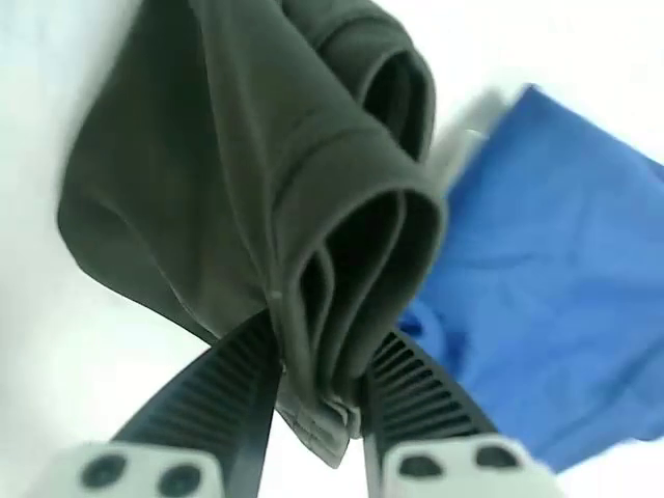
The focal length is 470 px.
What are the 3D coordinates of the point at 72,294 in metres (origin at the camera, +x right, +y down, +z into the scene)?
(-0.132, 0.022, 0.229)

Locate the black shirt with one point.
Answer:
(229, 176)

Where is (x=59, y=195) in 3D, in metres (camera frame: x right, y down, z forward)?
(-0.129, -0.025, 0.215)

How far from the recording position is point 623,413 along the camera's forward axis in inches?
8.80

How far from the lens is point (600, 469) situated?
283mm

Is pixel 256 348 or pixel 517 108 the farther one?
pixel 517 108

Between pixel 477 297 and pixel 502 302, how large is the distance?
1.1cm

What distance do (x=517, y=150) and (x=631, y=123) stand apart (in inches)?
3.10

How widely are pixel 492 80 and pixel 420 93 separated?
9.4 centimetres

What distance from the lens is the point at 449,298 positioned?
0.20m

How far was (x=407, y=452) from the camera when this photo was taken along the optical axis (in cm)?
7.5

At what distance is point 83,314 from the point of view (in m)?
0.23

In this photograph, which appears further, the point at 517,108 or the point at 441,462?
the point at 517,108

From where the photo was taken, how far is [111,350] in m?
0.24

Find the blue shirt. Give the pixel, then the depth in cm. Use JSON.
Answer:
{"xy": [540, 270], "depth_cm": 19.6}

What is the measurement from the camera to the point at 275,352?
115mm

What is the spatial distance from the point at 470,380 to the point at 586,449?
0.09m

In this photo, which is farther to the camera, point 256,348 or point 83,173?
point 83,173

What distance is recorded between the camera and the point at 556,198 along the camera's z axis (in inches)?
7.66
